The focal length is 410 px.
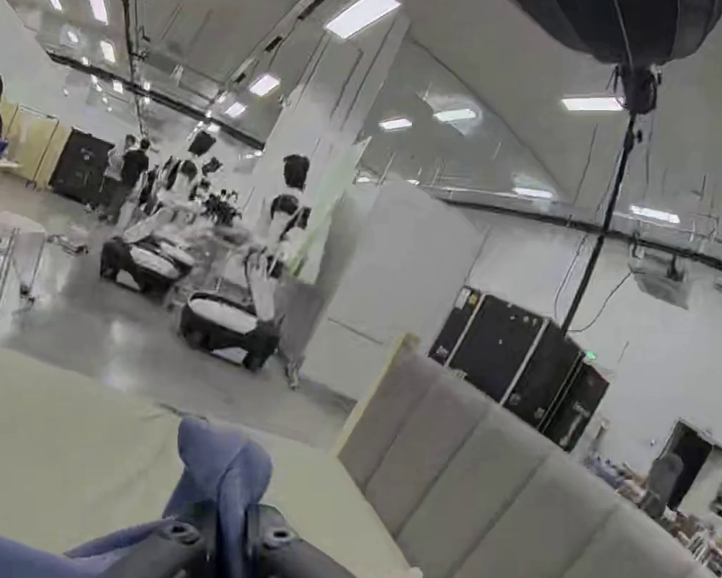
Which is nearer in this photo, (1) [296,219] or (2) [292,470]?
(2) [292,470]

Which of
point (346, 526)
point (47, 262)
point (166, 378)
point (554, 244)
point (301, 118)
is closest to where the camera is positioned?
point (346, 526)

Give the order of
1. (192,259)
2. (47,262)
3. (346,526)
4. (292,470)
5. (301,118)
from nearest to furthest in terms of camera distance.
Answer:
(346,526), (292,470), (47,262), (192,259), (301,118)

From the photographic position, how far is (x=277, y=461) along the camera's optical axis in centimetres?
82.6

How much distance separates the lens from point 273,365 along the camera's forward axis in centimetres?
315.6

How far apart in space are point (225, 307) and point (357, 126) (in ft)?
13.451

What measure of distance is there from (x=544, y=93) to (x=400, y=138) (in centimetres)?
272.4

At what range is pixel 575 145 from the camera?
668.2 cm

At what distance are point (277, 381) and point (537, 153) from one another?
23.782 ft

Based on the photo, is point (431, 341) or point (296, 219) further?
point (431, 341)

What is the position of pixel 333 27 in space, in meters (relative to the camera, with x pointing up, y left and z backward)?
(2.884, 0.118, -4.010)

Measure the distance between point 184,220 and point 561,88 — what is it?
5.690 metres

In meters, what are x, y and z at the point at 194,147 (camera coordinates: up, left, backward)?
(1.259, 1.361, -3.214)

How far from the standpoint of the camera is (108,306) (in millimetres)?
2478

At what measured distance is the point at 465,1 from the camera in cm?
464.3

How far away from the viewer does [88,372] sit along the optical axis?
1567 mm

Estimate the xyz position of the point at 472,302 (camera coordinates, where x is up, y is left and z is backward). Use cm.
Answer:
(-13.1, -127.3, -463.0)

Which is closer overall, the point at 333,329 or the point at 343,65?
the point at 333,329

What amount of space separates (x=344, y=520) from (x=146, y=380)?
5.013ft

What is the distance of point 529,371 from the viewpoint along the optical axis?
12.241 feet

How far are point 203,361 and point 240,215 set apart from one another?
0.985 m

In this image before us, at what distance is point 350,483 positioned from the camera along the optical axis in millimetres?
902

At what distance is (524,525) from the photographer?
57.5cm
